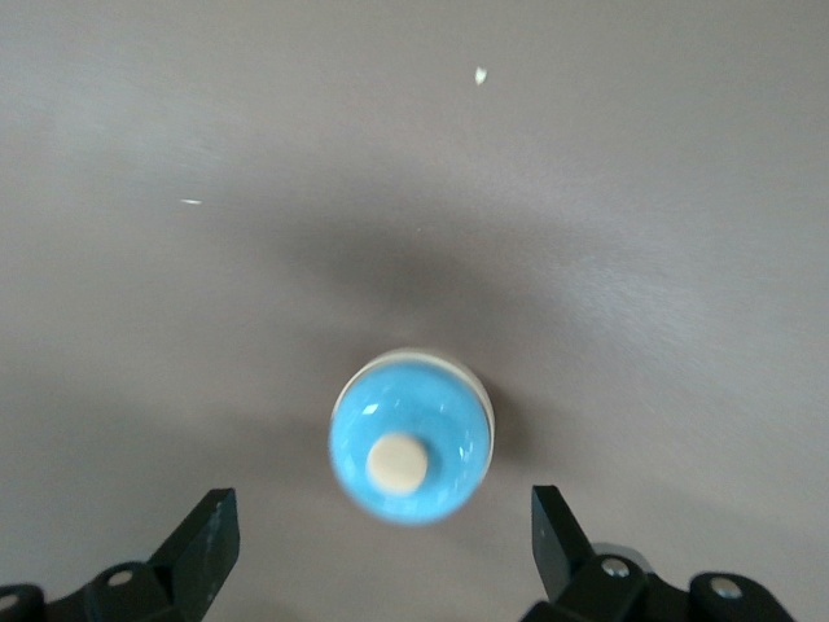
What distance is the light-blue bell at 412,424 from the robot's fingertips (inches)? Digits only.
1.0
